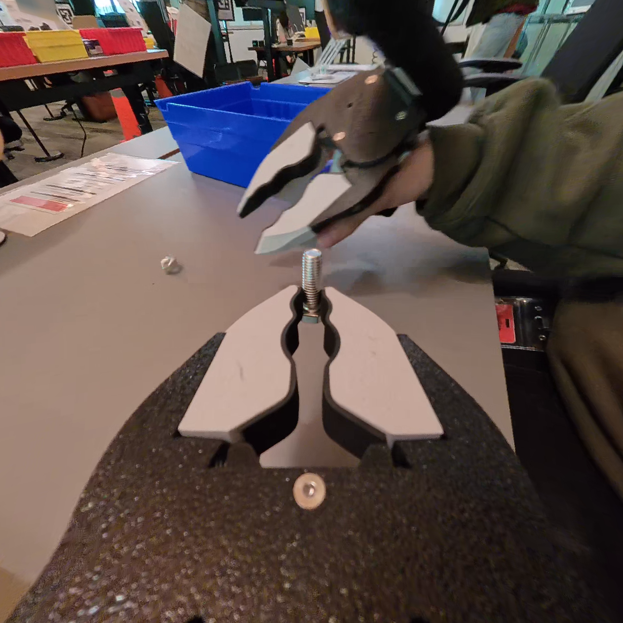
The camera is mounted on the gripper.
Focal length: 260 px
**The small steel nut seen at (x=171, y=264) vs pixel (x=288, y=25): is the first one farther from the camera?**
No

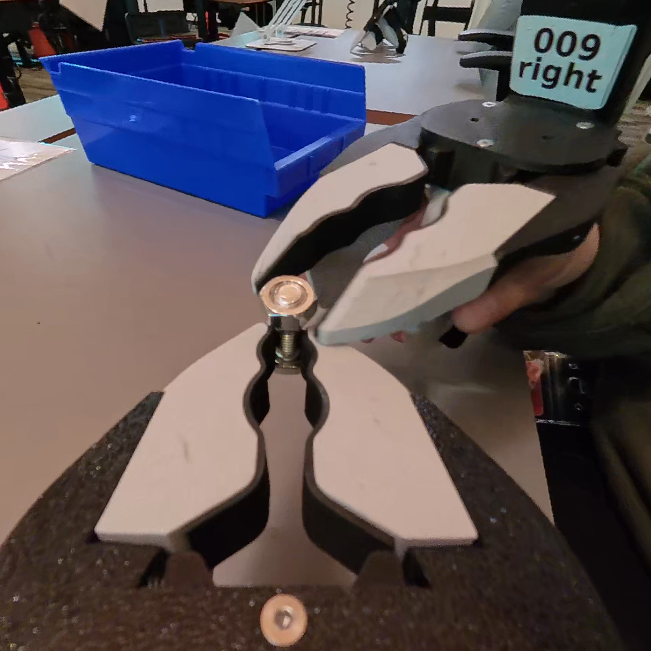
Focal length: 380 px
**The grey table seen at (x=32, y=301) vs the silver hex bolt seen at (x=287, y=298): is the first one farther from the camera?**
Yes

